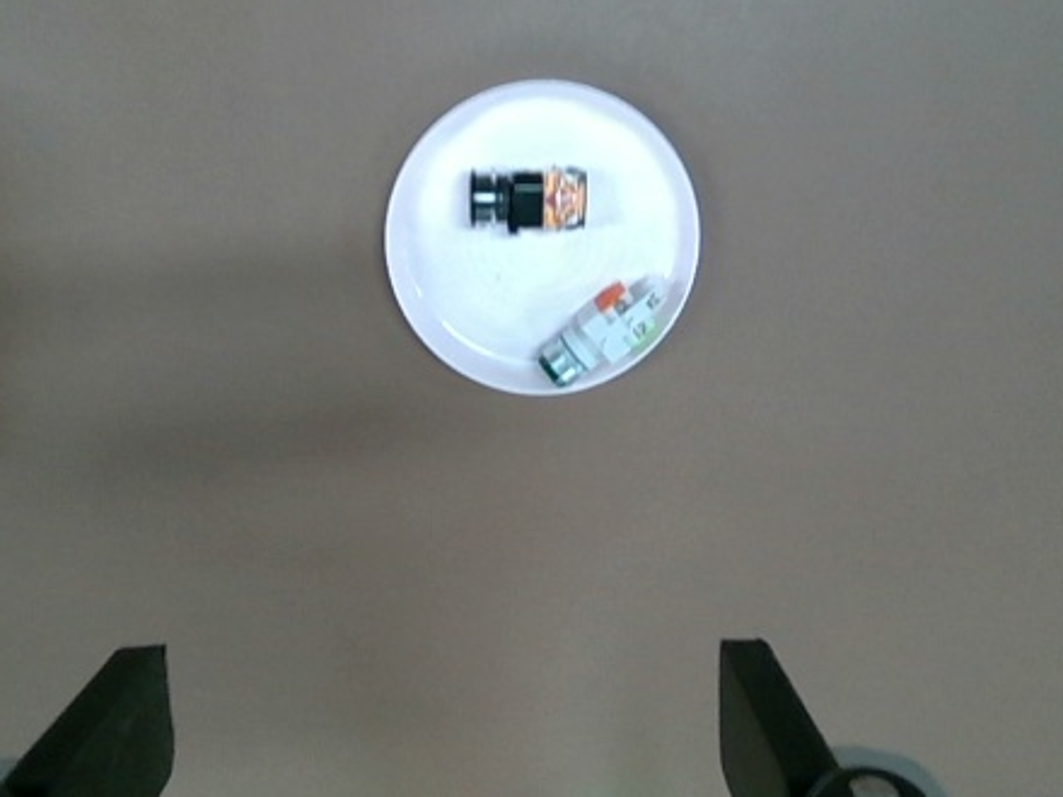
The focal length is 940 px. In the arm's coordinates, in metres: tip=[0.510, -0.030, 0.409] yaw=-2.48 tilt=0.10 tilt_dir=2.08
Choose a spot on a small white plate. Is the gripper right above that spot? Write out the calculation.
Small white plate: at (486, 293)
Spot straight below the gripper: (491, 273)
Gap right in the picture ≈ -0.003 m
Gap up in the picture ≈ -0.013 m
Picture right, in the arm's axes = (cos(yaw), sin(yaw)) = (cos(-2.48), sin(-2.48)) = (-0.789, -0.614)
Picture up, in the arm's axes = (-sin(yaw), cos(yaw)) = (0.614, -0.789)
Move = gap right × picture right + gap up × picture up = -0.003 × (-0.789, -0.614) + (-0.013) × (0.614, -0.789) = (-0.006, 0.012) m
New position = tip + move = (0.510, -0.030) + (-0.006, 0.012) = (0.504, -0.018) m
Distance to move = √((-0.006)² + 0.012²) = 0.013 m
Lined up (within 0.02 m)? 0.013 < 0.02, so yes
